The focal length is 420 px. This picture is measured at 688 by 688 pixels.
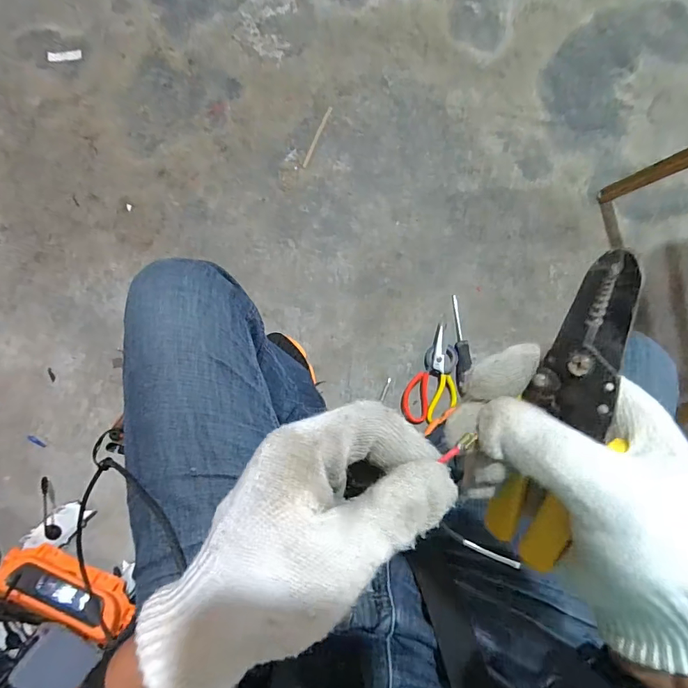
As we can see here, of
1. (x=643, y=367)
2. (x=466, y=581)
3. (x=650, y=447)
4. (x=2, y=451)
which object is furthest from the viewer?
(x=2, y=451)

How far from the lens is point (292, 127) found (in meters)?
0.895

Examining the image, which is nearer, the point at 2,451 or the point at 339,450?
the point at 339,450

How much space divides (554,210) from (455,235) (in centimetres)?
21.8

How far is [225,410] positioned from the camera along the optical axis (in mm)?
372

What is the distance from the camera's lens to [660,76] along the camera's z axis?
87.3 cm

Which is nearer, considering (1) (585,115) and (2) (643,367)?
(2) (643,367)

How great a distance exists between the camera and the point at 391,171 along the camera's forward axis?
879 mm

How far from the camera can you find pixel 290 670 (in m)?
0.262

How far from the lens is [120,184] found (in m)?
0.888

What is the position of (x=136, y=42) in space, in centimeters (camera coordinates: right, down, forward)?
(-46.1, -67.1, 93.2)

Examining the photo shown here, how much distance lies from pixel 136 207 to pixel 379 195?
50.9 centimetres

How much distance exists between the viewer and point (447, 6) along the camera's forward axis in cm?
90.4

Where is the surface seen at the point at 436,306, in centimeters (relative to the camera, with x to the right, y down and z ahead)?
(18.6, -7.6, 83.6)

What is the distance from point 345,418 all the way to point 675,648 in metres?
0.170

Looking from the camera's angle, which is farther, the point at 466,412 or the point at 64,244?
the point at 64,244

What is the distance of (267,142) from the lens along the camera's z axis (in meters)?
0.886

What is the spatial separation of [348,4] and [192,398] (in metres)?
0.994

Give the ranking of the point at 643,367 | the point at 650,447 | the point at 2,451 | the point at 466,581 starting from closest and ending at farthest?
1. the point at 650,447
2. the point at 466,581
3. the point at 643,367
4. the point at 2,451

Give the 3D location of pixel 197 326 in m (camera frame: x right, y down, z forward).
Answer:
(-0.131, -0.016, 0.376)

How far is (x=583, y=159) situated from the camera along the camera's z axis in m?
0.872

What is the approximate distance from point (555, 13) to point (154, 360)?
3.597ft

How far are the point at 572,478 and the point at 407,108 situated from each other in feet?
2.953
